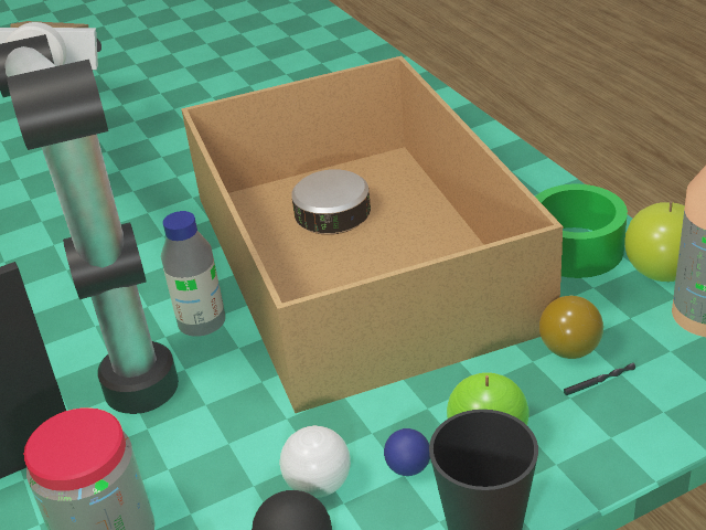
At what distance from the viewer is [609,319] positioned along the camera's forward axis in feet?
3.24

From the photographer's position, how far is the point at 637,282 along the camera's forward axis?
40.45 inches

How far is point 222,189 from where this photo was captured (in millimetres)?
1005

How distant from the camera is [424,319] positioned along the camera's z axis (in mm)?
913

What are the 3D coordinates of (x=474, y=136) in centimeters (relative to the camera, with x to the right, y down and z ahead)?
(12.2, -12.8, 104.3)

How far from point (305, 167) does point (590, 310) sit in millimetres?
439

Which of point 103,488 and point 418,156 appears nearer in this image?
point 103,488

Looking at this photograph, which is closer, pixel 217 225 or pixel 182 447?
pixel 182 447

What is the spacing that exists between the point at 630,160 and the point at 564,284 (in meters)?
1.87

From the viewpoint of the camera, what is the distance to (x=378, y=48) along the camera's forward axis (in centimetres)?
149.7

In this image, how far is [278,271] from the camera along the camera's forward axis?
1.09 meters

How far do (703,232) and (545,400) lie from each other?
0.648ft

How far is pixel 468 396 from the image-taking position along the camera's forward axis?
2.754 ft

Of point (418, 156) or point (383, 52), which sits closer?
point (418, 156)

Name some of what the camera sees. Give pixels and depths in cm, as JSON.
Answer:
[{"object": "bottle", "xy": [191, 276], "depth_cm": 97.7}, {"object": "cup", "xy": [483, 463], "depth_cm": 79.8}, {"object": "jar", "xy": [86, 474], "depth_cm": 73.9}, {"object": "ball", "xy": [314, 460], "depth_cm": 81.0}]

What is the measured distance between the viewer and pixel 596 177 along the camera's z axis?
2749 mm

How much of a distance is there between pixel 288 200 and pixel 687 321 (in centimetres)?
46.5

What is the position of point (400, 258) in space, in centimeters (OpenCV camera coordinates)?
(5.0, -0.6, 108.6)
